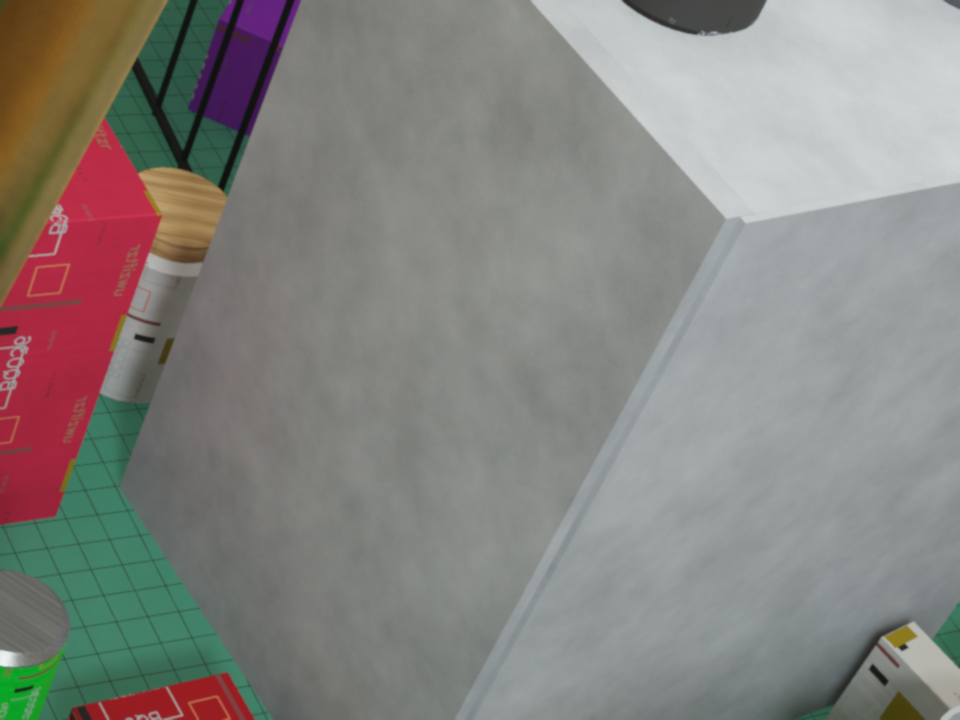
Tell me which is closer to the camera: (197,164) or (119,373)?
(119,373)

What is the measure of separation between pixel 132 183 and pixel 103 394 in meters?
0.22

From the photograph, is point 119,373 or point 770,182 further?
point 119,373

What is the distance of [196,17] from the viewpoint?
64.66 inches

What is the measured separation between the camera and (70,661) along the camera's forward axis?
1209mm

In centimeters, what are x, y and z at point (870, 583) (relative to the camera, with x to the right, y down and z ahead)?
(20.0, 11.4, 127.4)

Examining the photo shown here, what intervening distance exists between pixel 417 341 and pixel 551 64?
0.515ft

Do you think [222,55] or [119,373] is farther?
[222,55]

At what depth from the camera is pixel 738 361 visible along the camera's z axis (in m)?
1.01

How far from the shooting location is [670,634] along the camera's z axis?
3.845ft

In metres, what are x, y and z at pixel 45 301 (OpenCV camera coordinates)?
(-0.201, -0.027, 1.150)

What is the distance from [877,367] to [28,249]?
369 millimetres

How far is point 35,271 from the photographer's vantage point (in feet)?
3.71

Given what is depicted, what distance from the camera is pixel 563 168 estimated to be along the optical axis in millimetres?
991

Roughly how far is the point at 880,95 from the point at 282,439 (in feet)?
1.09

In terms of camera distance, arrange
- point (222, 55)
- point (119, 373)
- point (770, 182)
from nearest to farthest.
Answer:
point (770, 182) < point (119, 373) < point (222, 55)

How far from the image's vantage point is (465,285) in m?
1.05

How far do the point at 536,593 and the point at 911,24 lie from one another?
0.30 metres

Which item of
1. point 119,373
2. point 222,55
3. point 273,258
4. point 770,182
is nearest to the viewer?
point 770,182

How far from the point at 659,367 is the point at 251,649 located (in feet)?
1.12

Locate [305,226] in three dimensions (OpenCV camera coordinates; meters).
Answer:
(-0.079, -0.061, 1.135)

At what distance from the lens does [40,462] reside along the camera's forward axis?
1.24 metres

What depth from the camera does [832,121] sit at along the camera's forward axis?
1.00 metres
